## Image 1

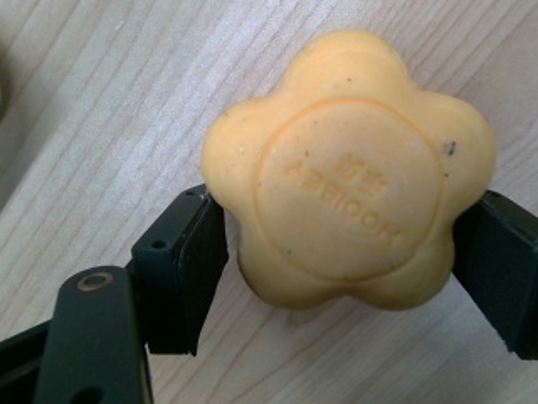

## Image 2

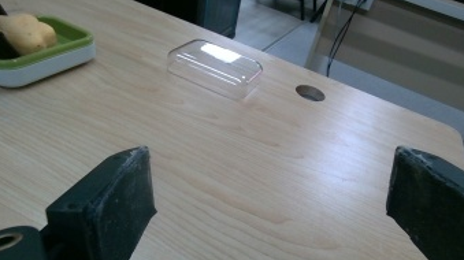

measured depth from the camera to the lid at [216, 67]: 16.6 inches
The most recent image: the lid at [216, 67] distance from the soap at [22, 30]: 8.9 inches
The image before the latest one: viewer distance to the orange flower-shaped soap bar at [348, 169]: 2.5 inches
